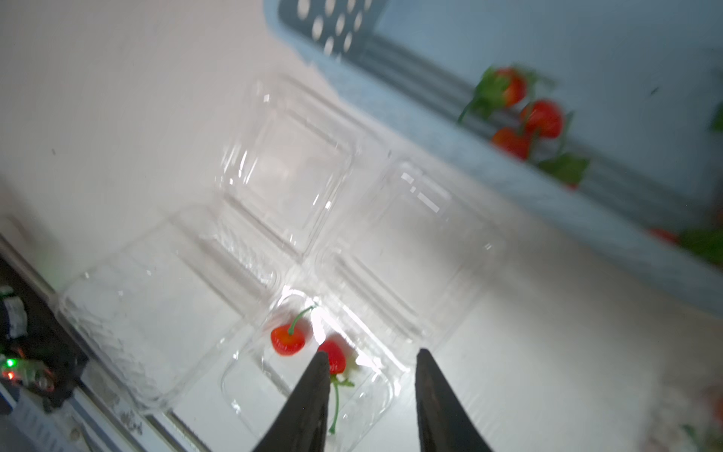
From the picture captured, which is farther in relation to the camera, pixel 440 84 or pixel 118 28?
pixel 118 28

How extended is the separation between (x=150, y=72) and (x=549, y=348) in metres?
0.40

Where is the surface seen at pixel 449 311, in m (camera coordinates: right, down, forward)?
(0.063, 0.060, 0.184)

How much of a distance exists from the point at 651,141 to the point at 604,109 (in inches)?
1.29

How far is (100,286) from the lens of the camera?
0.822 ft

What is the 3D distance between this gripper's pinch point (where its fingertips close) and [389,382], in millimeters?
116

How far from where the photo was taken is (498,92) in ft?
0.54

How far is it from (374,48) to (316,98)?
0.06 metres

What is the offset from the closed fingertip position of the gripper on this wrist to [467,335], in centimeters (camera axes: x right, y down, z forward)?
(7.4, 2.4, 8.6)

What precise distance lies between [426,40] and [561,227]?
15.6 centimetres

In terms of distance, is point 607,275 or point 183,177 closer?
point 607,275

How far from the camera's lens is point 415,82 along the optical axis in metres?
0.19

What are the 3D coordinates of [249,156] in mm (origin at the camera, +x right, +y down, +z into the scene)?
(-99, -54, 219)

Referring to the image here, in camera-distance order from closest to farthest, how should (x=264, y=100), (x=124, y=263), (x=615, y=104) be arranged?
(x=615, y=104)
(x=264, y=100)
(x=124, y=263)

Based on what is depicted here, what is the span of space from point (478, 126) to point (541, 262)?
9.8cm

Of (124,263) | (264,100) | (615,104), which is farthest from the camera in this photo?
(124,263)

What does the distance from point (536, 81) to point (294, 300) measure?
234 millimetres

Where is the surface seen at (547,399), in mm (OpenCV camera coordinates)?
(124, 111, 171)

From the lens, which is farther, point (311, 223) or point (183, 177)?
point (183, 177)

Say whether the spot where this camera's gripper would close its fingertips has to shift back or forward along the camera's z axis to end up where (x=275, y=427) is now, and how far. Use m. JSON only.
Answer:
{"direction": "back", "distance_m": 0.033}

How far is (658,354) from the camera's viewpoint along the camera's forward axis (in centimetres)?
16.0

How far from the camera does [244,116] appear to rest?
0.726 feet

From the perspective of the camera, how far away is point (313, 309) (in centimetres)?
20.5

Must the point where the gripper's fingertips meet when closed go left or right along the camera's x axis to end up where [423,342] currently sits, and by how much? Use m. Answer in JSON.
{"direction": "right", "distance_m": 0.044}

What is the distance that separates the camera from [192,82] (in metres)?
0.23

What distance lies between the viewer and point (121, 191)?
24.7cm

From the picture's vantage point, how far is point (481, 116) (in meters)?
0.18
